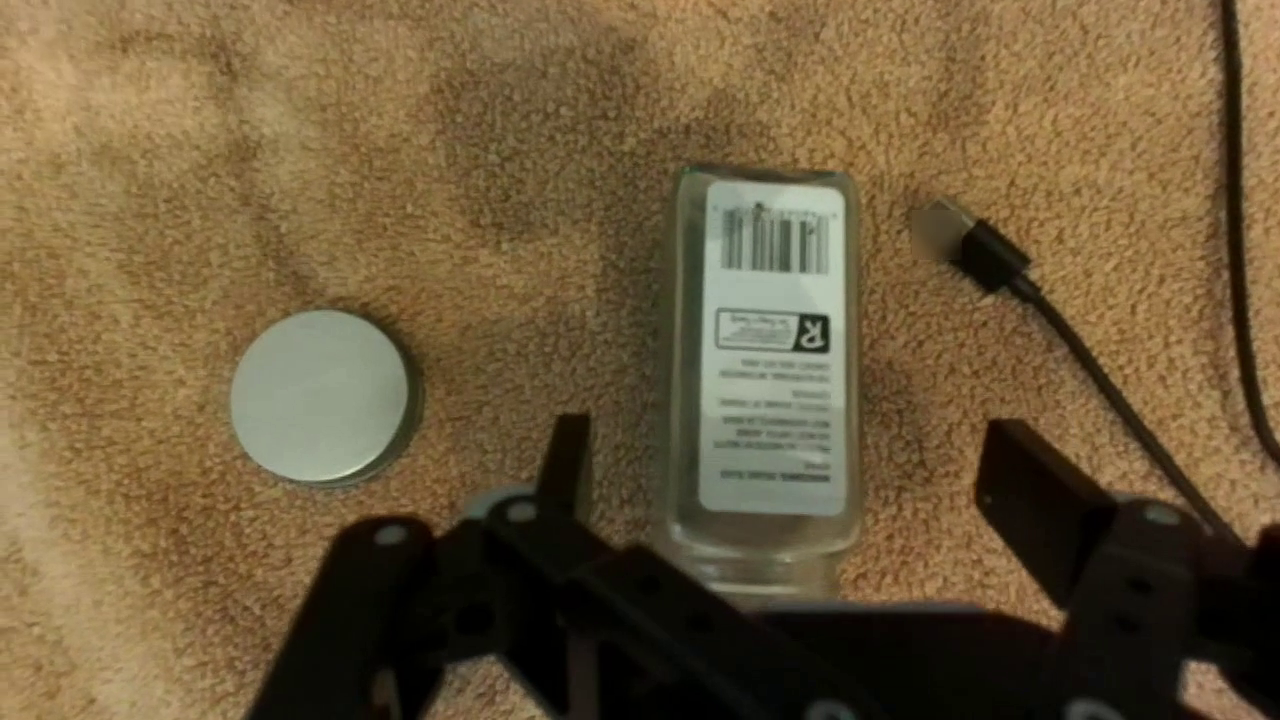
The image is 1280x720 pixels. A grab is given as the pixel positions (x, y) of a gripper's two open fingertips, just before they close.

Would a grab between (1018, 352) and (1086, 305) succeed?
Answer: Yes

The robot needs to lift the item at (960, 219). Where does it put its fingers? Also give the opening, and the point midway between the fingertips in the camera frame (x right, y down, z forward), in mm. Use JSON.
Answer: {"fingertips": [[1012, 355], [1089, 299]], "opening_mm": 28, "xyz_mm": [110, -10, 199]}

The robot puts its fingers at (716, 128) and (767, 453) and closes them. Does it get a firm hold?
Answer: No

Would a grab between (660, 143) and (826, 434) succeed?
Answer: No

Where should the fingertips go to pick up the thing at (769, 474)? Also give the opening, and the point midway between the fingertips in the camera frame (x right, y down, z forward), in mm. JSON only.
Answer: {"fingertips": [[616, 391], [866, 396]], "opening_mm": 63, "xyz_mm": [24, 8, 182]}

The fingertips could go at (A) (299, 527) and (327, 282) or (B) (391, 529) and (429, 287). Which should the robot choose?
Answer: A

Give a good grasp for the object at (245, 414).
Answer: [[282, 527], [387, 283]]

